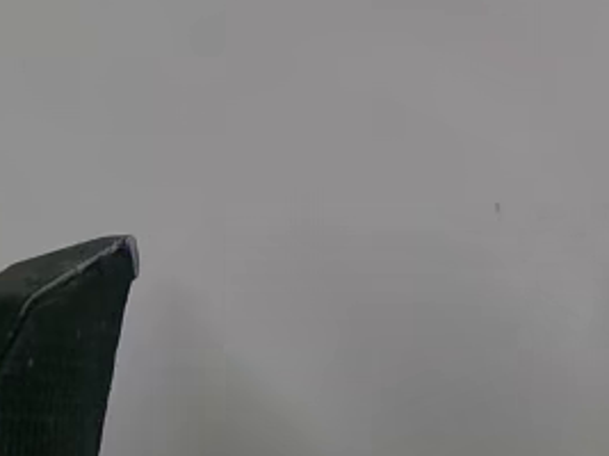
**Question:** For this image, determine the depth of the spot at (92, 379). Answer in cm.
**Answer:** 9.1

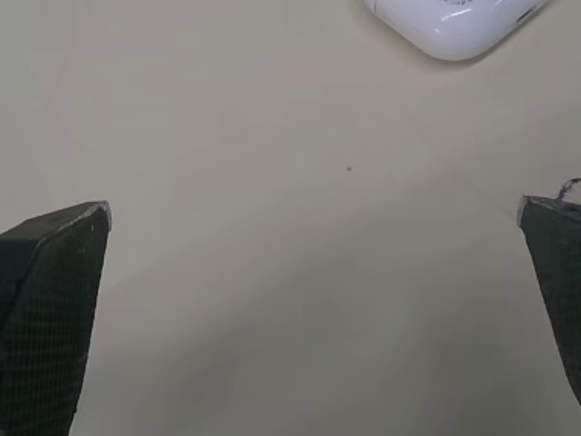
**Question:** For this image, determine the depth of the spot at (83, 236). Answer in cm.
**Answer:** 8.6

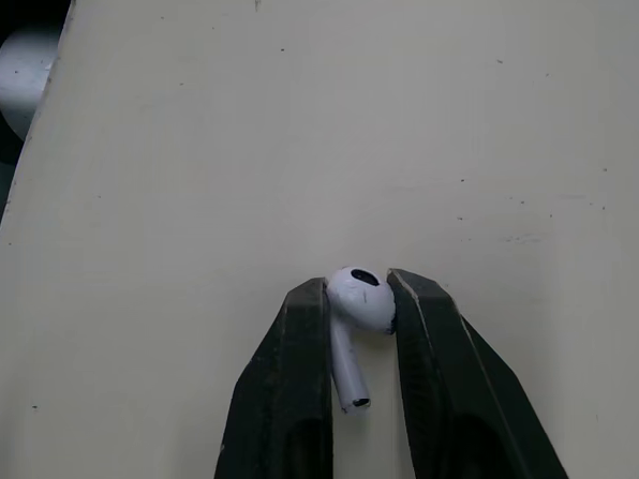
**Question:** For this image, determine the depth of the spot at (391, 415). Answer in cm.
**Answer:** 9.3

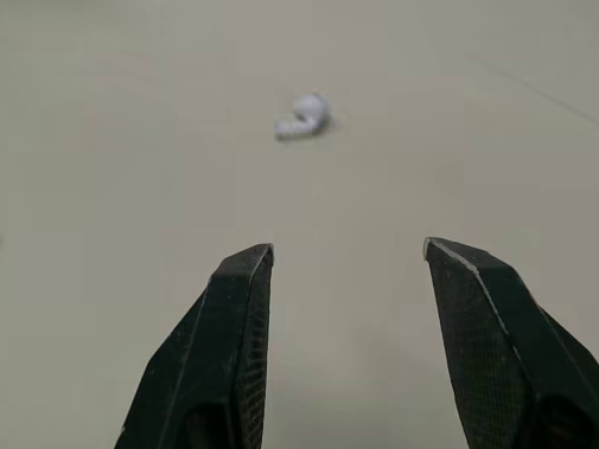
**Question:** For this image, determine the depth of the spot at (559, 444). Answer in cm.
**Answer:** 5.8

